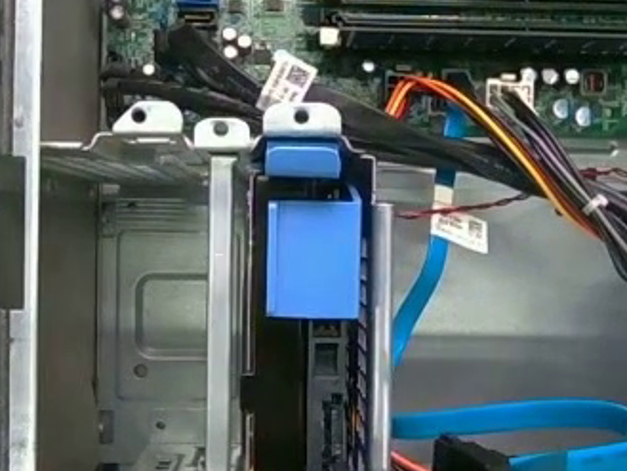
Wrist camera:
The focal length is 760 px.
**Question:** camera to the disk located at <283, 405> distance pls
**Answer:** 17.5 cm

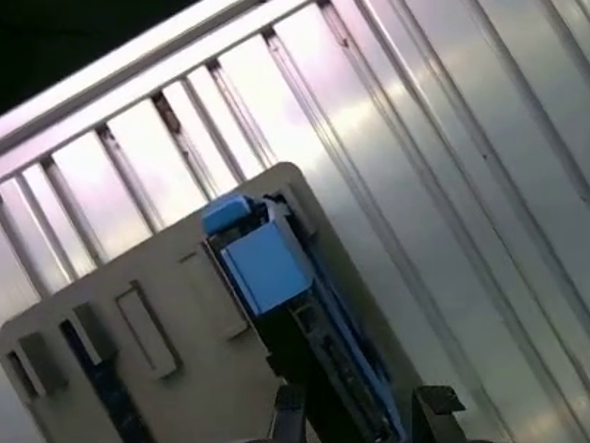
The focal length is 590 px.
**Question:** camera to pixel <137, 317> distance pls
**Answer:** 34.9 cm

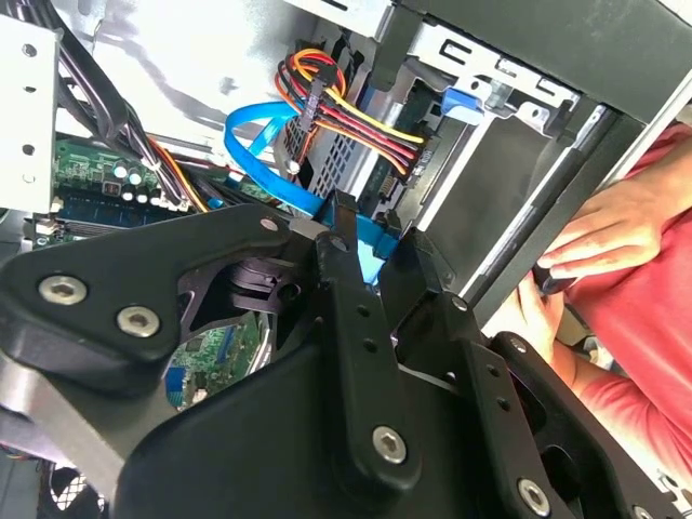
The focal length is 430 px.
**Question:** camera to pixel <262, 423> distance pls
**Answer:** 6.5 cm

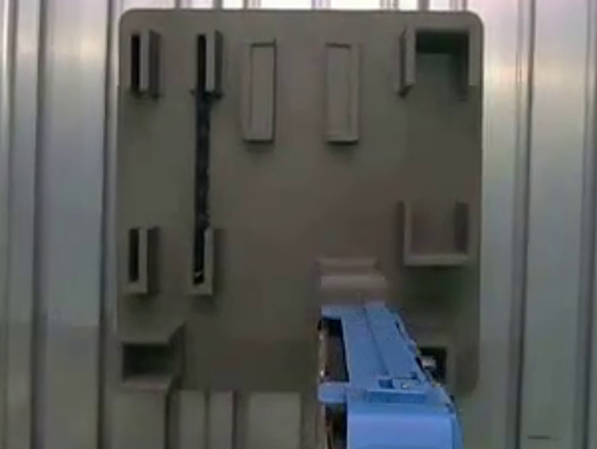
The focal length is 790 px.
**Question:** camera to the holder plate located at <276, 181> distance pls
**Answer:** 44.9 cm

